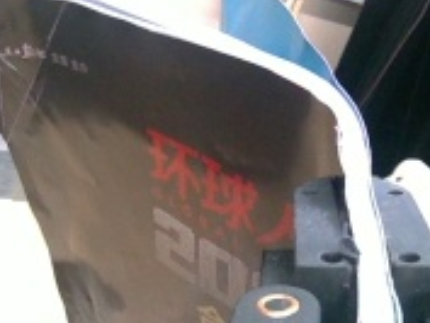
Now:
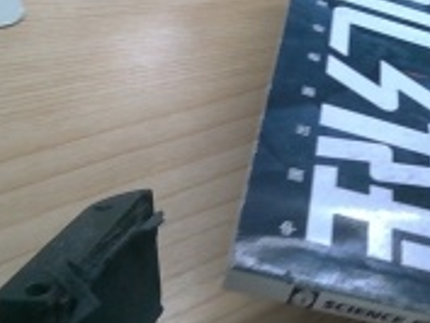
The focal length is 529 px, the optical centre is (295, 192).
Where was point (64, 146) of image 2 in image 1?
out of view
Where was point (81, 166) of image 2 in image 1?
out of view
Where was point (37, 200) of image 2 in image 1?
out of view
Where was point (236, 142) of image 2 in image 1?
out of view
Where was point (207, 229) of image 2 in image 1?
out of view
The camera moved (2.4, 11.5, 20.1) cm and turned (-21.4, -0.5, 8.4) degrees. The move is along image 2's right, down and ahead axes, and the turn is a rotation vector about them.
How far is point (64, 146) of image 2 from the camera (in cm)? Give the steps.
Match in image 1: out of view, so can't triangulate
Estimated depth ≈ 15.8 cm
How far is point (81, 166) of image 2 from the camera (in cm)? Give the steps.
Match in image 1: out of view, so can't triangulate
Estimated depth ≈ 15.6 cm
